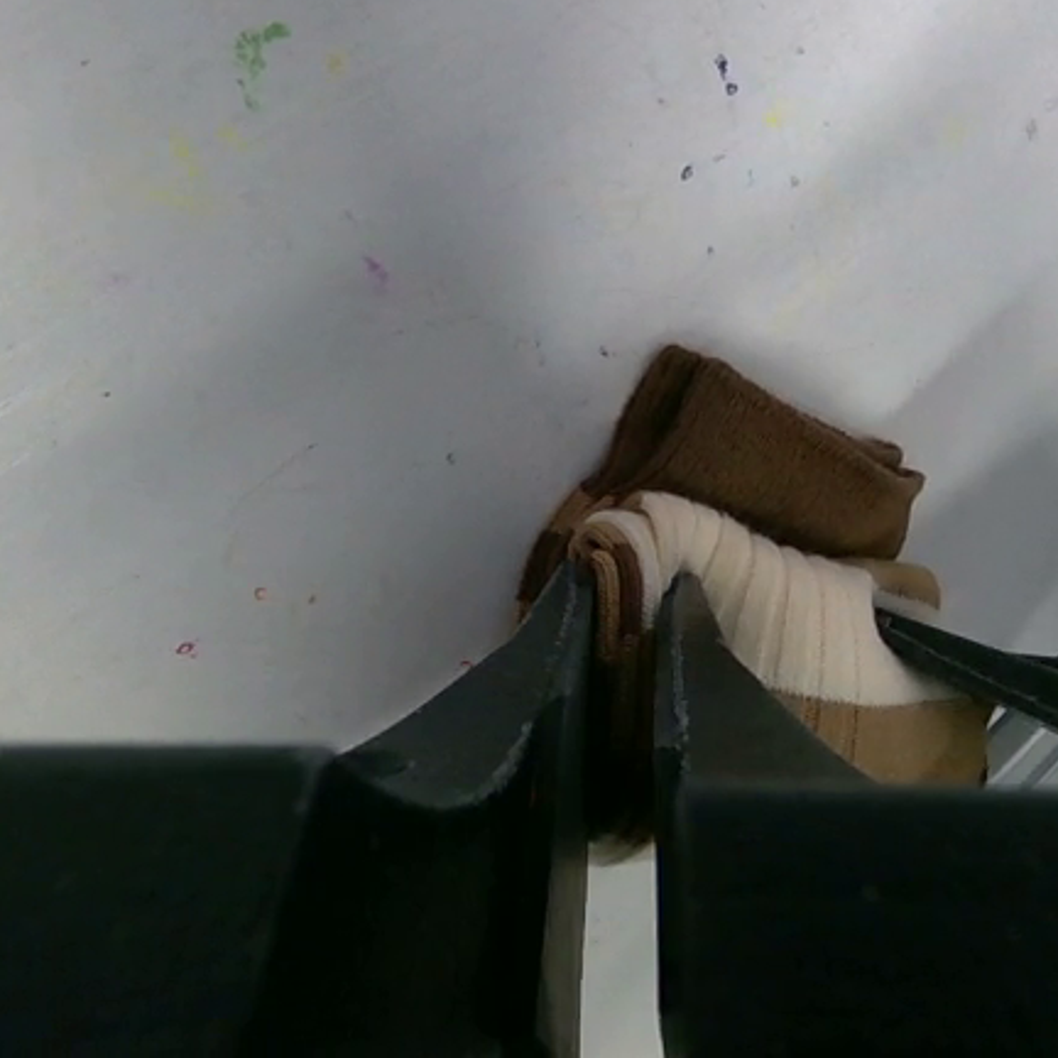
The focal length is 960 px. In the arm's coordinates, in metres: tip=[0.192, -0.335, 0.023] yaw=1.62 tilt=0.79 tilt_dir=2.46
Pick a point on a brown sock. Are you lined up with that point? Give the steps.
Brown sock: pixel (704, 434)
Spot straight below the gripper: (636, 590)
Gap right in the picture ≈ 0.019 m
Gap up in the picture ≈ 0.020 m
Picture right, in the arm's axes = (cos(yaw), sin(yaw)) = (cos(1.62), sin(1.62)) = (-0.049, 0.999)
Picture up, in the arm's axes = (-sin(yaw), cos(yaw)) = (-0.999, -0.049)
Move = gap right × picture right + gap up × picture up = 0.019 × (-0.049, 0.999) + 0.020 × (-0.999, -0.049) = (-0.021, 0.018) m
Target = tip + move = (0.192, -0.335) + (-0.021, 0.018) = (0.171, -0.317) m
Distance to move = √((-0.021)² + 0.018²) = 0.028 m
Lined up (within 0.02 m)? 0.028 ≥ 0.02, so no
